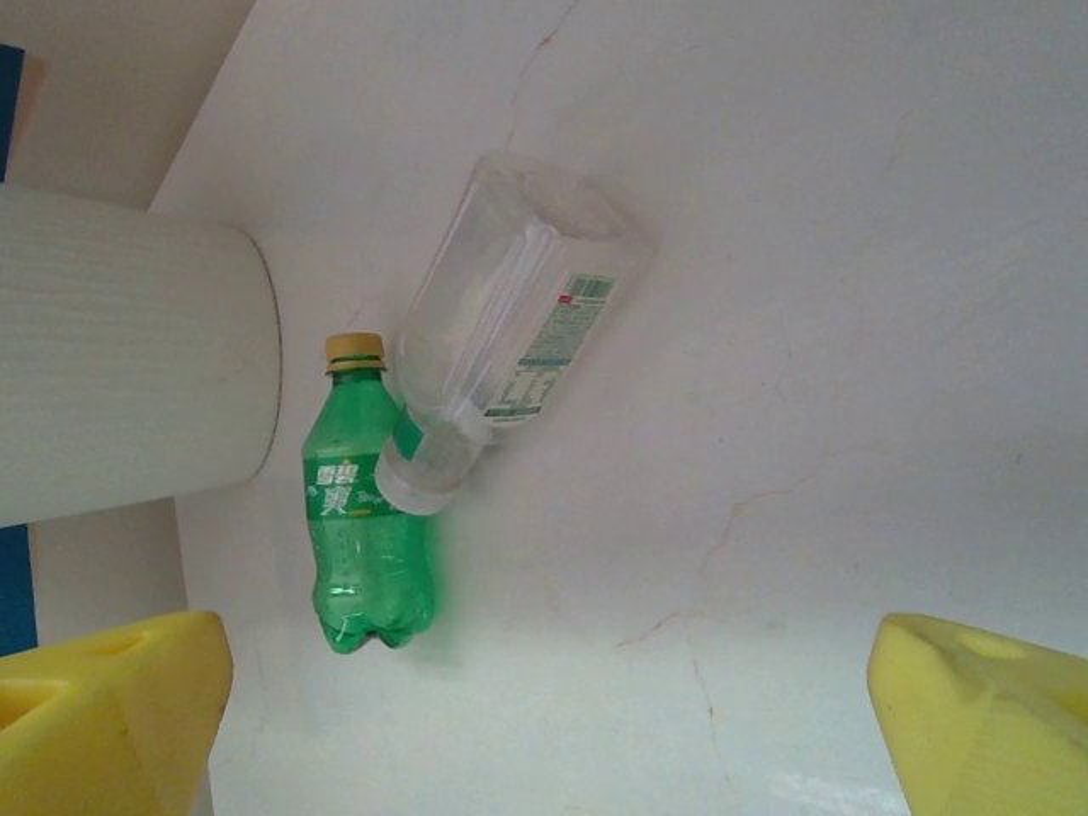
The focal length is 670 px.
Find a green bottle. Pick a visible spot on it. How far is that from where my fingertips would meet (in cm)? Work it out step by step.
Where the fingertips would meet: at (550, 646), depth: about 9.4 cm
Green bottle: at (366, 519), depth: about 32.7 cm
Forward = object depth - fingertip depth = 32.7 - 9.4 = 23.3 cm
Right of the fingertips: about -8.7 cm
Down from the fingertips: about 2.1 cm
Straight-line distance = sqrt(forward^2 + right^2 + down^2) = sqrt(23.3^2 + (-8.7)^2 + 2.1^2) = 25.0 cm
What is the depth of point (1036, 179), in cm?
16.4
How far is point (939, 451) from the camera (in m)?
0.182
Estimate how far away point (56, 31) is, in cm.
52.7
